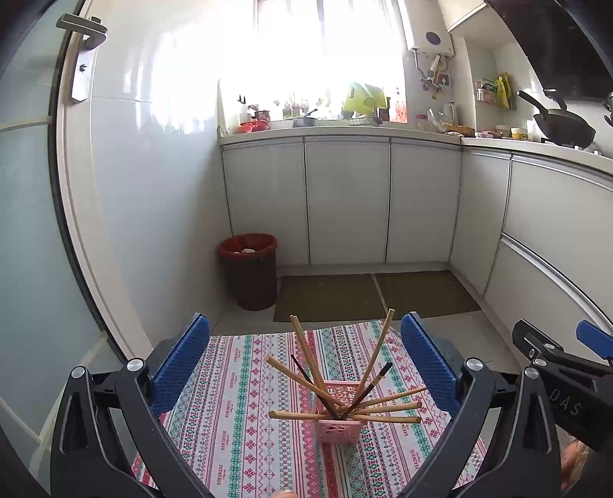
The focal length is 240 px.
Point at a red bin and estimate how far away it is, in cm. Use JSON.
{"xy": [249, 272], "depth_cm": 99.0}
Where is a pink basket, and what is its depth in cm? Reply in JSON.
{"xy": [328, 431], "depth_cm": 27.8}
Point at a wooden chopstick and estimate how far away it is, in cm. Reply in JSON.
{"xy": [377, 348], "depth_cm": 31.2}
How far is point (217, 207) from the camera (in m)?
1.042
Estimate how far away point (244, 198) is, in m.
1.150
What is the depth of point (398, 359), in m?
0.465
